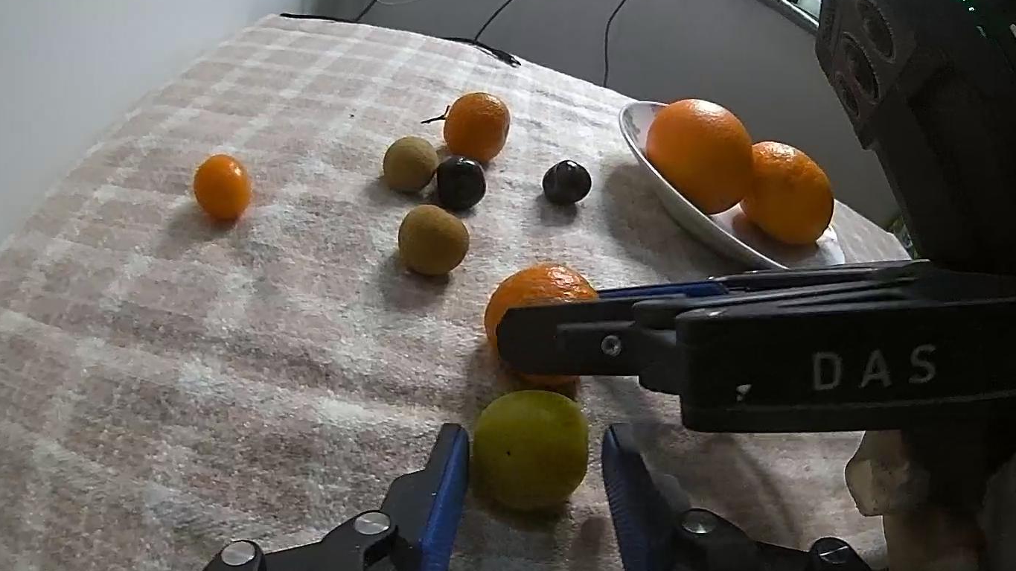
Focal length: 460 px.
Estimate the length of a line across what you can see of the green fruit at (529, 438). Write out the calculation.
Real size ≈ 3.3 cm
Edge pixels: (529, 390), (529, 511)
Apparent size = 511 − 390 = 121 px
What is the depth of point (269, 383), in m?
0.118
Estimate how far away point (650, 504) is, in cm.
8.4
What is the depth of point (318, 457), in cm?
11.1
